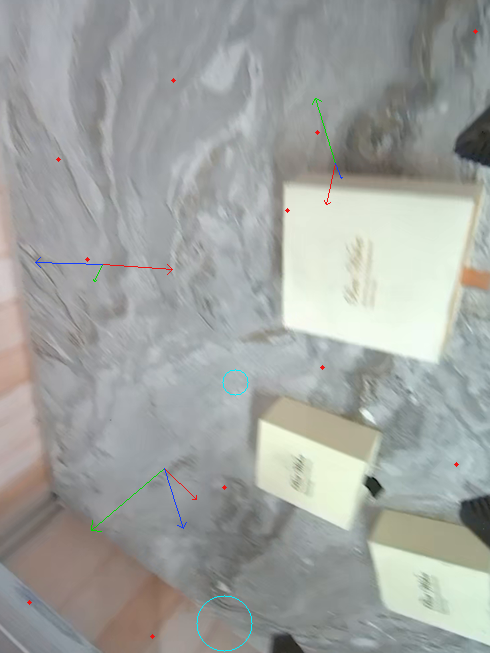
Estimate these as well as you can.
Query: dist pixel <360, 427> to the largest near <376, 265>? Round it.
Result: 15 centimetres.
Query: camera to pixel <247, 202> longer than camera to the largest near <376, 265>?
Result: Yes.
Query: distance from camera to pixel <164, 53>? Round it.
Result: 29 centimetres.
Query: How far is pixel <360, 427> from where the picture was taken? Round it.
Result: 35 centimetres.
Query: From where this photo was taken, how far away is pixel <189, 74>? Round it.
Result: 29 centimetres.
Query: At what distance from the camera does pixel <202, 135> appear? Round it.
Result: 30 centimetres.
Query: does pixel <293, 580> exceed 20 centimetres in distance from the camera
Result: Yes.
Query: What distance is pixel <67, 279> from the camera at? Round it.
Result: 46 centimetres.
